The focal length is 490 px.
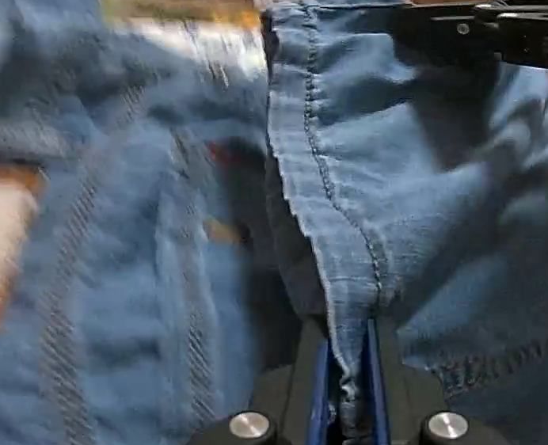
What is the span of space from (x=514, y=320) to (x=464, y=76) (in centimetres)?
10.9

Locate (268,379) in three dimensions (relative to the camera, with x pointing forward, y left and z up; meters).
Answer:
(0.098, 0.002, -0.033)

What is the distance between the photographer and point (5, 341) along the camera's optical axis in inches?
5.41

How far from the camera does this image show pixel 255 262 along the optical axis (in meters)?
0.194

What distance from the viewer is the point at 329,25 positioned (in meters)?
0.206

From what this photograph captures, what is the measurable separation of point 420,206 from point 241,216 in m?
0.085

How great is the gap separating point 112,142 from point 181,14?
1.210 m

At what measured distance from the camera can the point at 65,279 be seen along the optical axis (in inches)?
6.14

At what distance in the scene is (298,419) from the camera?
0.084 metres

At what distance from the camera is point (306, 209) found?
0.143 meters

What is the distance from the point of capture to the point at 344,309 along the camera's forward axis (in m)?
0.120

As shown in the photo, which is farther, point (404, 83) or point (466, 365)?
point (404, 83)

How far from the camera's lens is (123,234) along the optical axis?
176mm

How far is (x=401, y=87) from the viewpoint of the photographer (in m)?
0.193

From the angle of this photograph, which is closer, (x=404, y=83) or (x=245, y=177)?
(x=404, y=83)

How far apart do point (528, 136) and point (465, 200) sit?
6.0 cm

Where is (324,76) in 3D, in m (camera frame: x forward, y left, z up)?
(0.191, -0.020, 0.059)

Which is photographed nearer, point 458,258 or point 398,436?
point 398,436

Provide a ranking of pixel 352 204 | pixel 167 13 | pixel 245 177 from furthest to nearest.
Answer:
1. pixel 167 13
2. pixel 245 177
3. pixel 352 204

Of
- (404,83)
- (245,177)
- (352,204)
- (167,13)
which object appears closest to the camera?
(352,204)

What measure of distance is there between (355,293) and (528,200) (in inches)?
3.85

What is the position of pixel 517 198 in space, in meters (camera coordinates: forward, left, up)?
(0.174, -0.095, 0.009)

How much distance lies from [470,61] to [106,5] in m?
1.299
